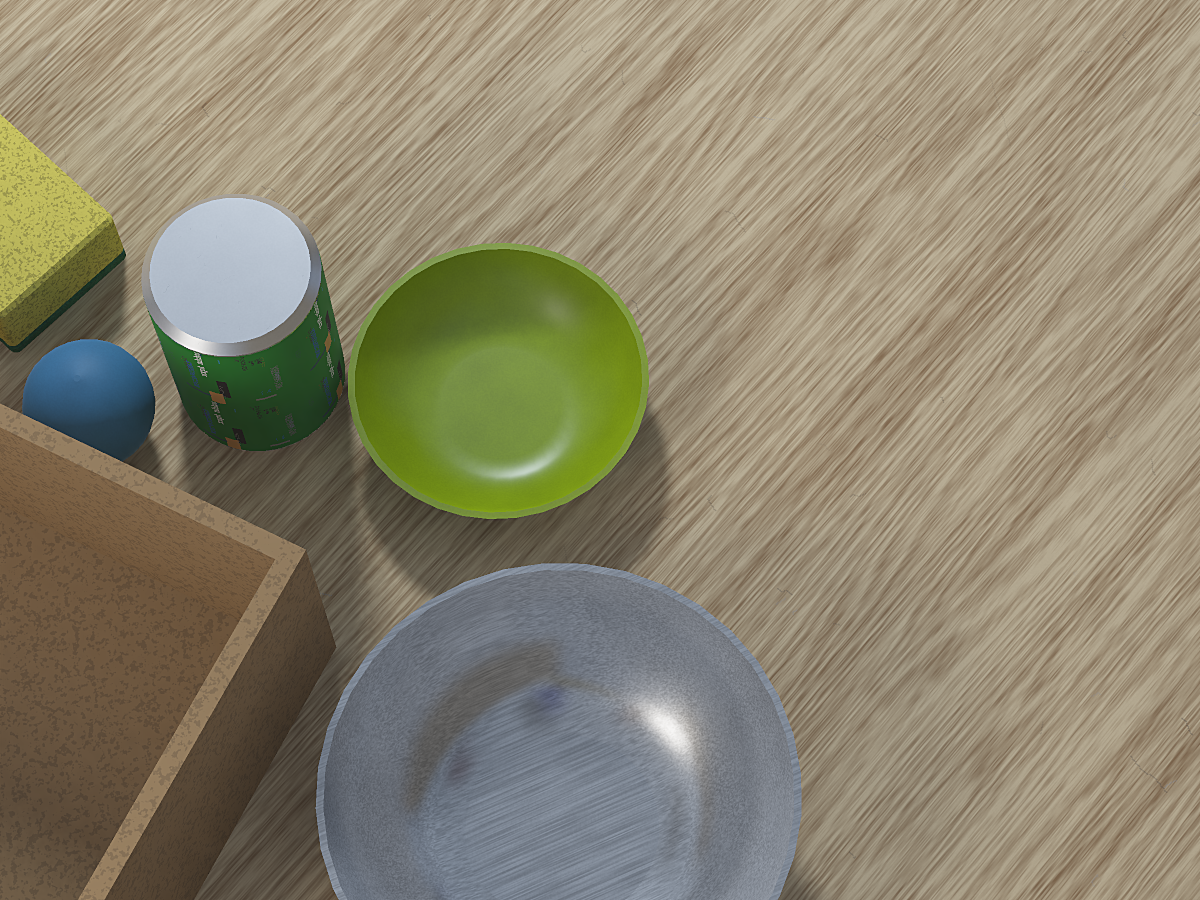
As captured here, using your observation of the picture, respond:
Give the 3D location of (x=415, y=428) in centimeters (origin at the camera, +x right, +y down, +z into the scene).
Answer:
(-8.1, -0.9, 126.5)

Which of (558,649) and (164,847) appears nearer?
(164,847)

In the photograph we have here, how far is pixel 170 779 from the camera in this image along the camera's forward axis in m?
1.09

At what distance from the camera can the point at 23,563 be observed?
1.25 meters

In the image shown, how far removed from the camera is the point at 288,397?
48.10 inches

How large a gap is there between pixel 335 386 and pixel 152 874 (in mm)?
245

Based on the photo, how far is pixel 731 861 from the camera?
1173 millimetres

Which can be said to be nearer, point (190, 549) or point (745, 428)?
point (190, 549)

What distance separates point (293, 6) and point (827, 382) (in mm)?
312

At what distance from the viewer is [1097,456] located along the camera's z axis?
4.142 feet

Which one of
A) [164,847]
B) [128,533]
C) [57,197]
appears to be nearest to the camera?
[164,847]

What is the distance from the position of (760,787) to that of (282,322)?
0.27 m

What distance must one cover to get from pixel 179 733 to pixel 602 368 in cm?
27.7

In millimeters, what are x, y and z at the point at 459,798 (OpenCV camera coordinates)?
(-59, 145, 1203)

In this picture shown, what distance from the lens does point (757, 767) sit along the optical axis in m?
1.18

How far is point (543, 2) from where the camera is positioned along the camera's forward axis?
1.35 metres

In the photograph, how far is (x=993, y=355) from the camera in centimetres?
128.1
